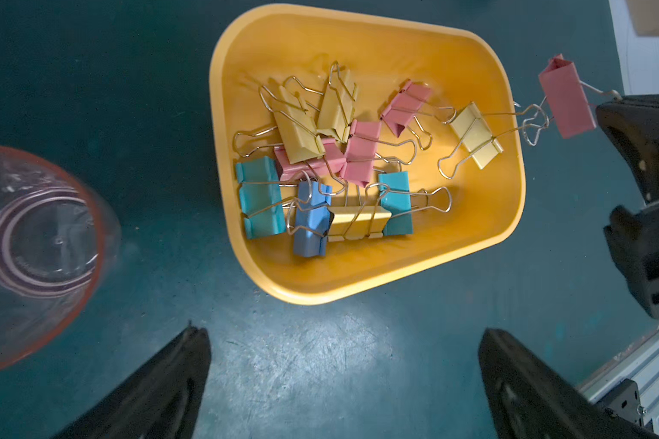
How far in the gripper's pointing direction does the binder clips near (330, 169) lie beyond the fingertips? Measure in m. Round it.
That'd be 0.13 metres.
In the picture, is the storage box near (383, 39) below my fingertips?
No.
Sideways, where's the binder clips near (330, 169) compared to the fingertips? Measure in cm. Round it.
1 centimetre to the left, roughly.
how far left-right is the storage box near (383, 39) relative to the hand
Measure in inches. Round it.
Maybe 1 inch to the right.
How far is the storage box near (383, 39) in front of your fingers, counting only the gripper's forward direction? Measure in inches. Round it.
I'd say 7 inches.
